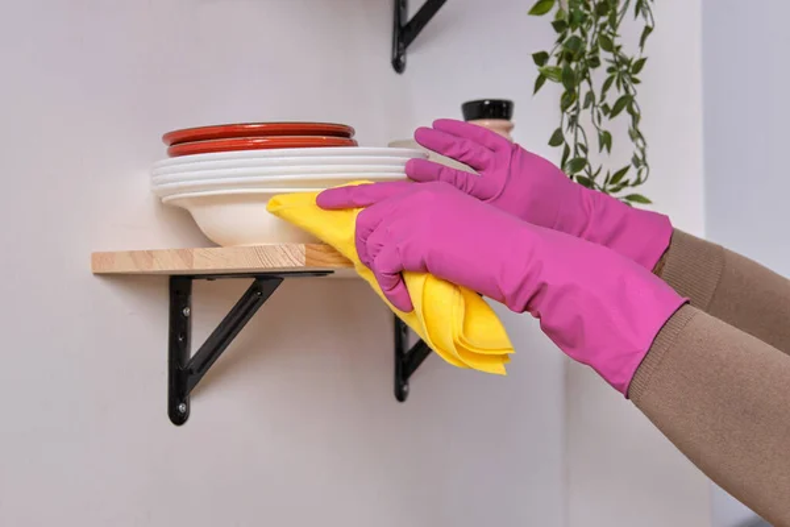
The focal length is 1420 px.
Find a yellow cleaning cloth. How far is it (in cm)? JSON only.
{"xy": [428, 293], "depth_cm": 111.7}
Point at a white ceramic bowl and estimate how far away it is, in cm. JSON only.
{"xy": [292, 154], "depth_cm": 119.6}
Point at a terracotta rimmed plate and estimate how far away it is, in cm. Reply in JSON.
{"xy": [256, 131], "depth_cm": 122.5}
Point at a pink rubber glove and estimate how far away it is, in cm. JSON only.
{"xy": [512, 269], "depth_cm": 110.7}
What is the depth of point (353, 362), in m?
1.616
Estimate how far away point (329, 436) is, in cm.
156.5
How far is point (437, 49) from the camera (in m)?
1.757
